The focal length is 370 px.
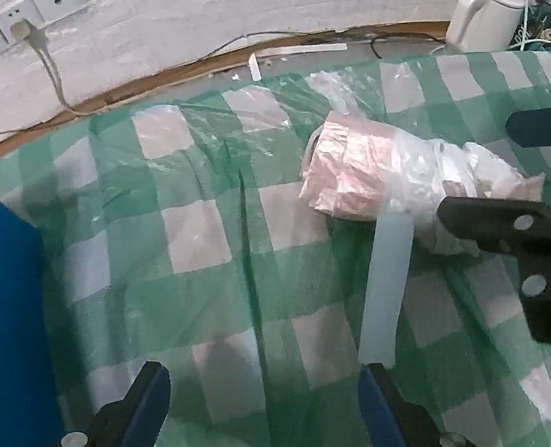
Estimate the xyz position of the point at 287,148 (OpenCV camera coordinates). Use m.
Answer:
(0.006, -0.040, 0.193)

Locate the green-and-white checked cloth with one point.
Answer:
(264, 298)

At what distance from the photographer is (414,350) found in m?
0.16

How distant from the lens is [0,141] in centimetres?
70.2

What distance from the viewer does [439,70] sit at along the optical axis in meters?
0.22

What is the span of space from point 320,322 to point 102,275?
0.10m

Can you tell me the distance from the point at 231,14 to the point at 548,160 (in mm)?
648

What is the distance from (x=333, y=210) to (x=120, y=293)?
10.1 cm

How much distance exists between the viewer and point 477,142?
0.20 meters

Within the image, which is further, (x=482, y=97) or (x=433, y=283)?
(x=482, y=97)

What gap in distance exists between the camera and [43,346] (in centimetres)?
14.8

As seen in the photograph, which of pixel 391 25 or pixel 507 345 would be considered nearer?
pixel 507 345

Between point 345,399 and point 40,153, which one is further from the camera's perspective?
point 40,153

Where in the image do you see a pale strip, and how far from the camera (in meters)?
(385, 289), 0.140 meters

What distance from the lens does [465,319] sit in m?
0.16

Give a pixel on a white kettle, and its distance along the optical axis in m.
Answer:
[484, 17], 0.549 m

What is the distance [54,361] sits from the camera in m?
0.15

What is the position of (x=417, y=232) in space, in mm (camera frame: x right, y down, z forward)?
(59, 3, 147)

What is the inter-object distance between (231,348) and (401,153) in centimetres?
10.9

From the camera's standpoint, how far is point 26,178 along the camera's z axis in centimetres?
19.3
